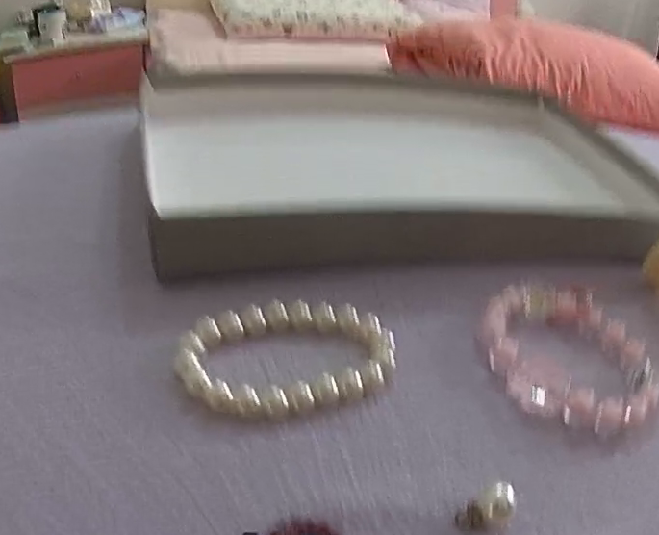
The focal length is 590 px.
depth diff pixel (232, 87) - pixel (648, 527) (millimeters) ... 236
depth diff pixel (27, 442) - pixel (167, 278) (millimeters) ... -74
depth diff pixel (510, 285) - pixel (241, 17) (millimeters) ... -1420
